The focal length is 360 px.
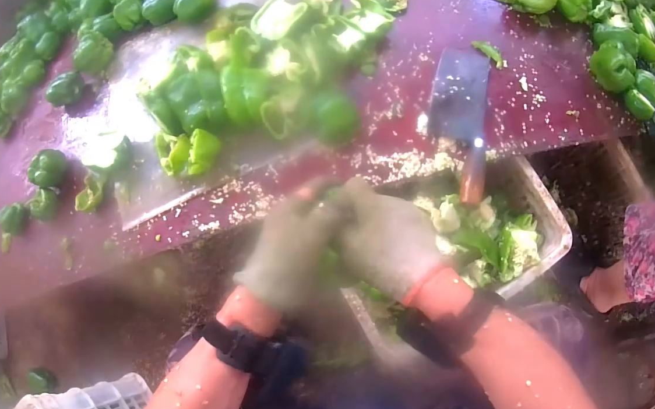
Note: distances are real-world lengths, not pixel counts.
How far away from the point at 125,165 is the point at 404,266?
49.3 centimetres

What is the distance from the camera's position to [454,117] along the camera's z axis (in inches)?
19.50

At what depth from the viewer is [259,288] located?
279 mm

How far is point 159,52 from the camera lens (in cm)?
61.1

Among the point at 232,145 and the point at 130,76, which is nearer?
the point at 232,145

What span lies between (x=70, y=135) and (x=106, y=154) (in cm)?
19.3

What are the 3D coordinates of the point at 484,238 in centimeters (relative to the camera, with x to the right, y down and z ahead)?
(23.3, 4.3, 49.6)

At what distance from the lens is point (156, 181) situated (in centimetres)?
54.5

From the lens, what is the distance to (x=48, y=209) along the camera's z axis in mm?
537

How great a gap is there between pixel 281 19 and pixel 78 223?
49.7 cm

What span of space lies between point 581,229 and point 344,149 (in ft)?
1.99

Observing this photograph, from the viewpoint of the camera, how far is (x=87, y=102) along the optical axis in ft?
2.02

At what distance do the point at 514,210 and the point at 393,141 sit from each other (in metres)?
0.24

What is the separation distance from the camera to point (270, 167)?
521mm

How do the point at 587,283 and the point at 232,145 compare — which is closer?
the point at 232,145

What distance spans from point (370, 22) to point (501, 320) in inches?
18.24

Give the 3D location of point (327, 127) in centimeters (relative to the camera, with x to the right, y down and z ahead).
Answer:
(0.1, -11.1, 51.1)

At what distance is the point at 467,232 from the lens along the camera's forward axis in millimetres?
496

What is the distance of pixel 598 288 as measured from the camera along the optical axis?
0.59 metres

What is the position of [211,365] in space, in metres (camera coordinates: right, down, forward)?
(-0.096, 0.131, 0.264)
